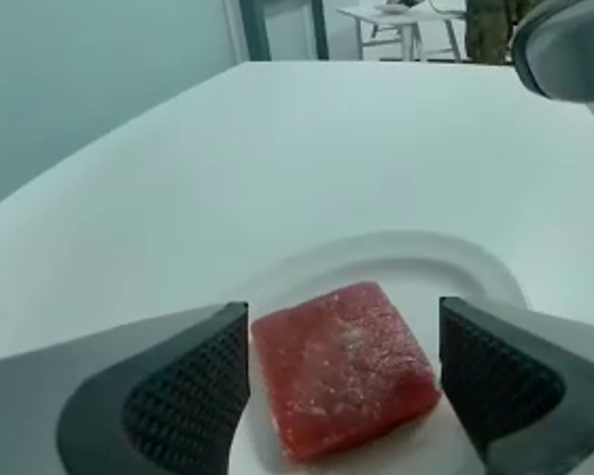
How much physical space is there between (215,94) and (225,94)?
0.067 feet

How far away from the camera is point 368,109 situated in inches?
14.08

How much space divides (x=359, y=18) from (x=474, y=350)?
1403 millimetres

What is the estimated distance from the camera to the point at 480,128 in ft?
0.94

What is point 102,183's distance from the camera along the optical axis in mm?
299

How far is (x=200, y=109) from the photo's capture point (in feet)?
1.35

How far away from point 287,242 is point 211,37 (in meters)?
1.11

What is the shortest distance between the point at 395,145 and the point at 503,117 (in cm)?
14.4

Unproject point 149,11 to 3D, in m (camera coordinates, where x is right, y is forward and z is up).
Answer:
(-0.450, 0.745, 0.614)

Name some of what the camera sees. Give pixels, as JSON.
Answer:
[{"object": "plate", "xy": [486, 270]}]

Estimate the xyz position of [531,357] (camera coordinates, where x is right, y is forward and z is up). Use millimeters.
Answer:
(43, 52, -25)

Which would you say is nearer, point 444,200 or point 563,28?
point 563,28

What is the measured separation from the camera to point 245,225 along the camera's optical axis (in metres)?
0.24

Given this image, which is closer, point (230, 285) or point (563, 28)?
point (563, 28)

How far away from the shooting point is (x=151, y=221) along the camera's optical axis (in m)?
0.25

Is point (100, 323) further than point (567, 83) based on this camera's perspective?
Yes

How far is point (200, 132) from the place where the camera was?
35.9 cm

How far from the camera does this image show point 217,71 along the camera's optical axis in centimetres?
109.6
